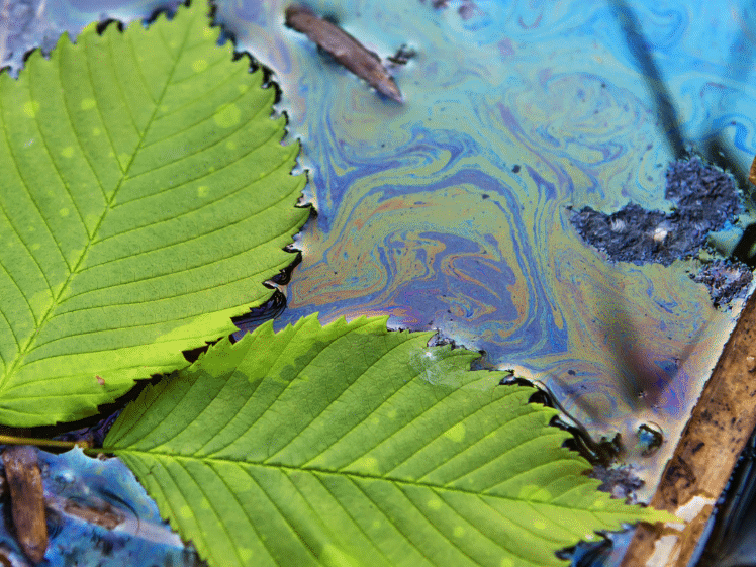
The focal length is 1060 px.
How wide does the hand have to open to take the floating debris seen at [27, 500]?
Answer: The floating debris seen at [27, 500] is roughly 0.4cm across.
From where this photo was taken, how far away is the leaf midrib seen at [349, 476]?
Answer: The leaf midrib seen at [349, 476] lies at roughly 13.4cm from the camera.
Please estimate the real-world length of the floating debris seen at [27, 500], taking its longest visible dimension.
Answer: Measured end to end, the floating debris seen at [27, 500] is approximately 1.6cm.
